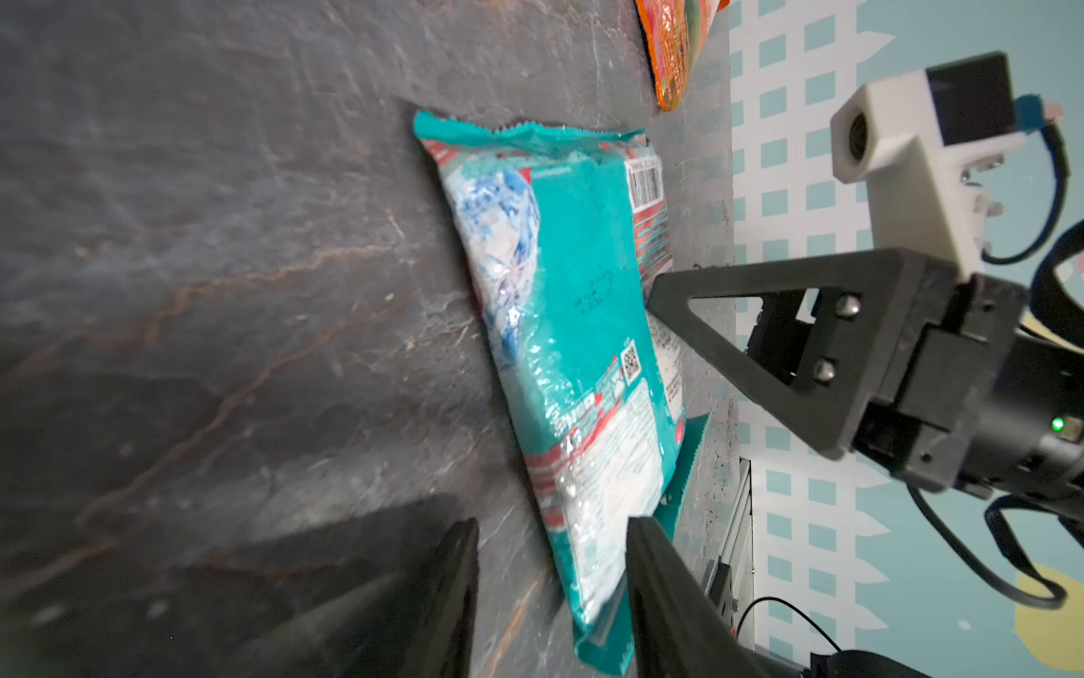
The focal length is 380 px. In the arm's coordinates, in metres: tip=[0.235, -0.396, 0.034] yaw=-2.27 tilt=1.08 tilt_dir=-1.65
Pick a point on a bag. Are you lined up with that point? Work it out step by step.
Bag: at (564, 304)
Spot straight below the gripper: (487, 525)
Gap right in the image ≈ 0.012 m
Gap up in the image ≈ 0.059 m
Image right, in the arm's axes = (cos(yaw), sin(yaw)) = (cos(-2.27), sin(-2.27)) = (-0.644, -0.765)
Image up, in the arm's axes = (-sin(yaw), cos(yaw)) = (0.765, -0.644)
Move = gap right * image right + gap up * image up = 0.012 * (-0.644, -0.765) + 0.059 * (0.765, -0.644) = (0.037, -0.047) m
New position = tip + move = (0.235, -0.396) + (0.037, -0.047) = (0.272, -0.443) m
Distance to move = sqrt(0.037^2 + (-0.047)^2) = 0.060 m
Lined up (within 0.02 m)? 0.060 >= 0.02, so no
